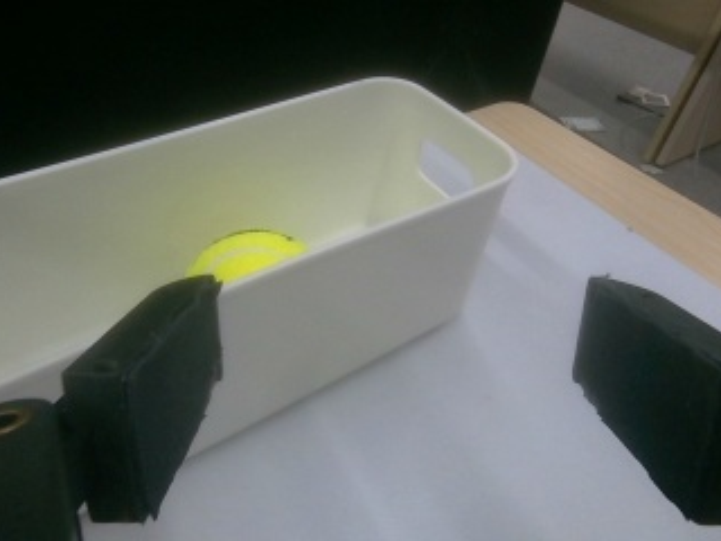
the depth at the surface at (571, 427)? Answer in inches.

8.7

distance from camera to the yellow tennis ball? Answer in inches.

8.0

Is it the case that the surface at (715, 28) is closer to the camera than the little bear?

Not in frame

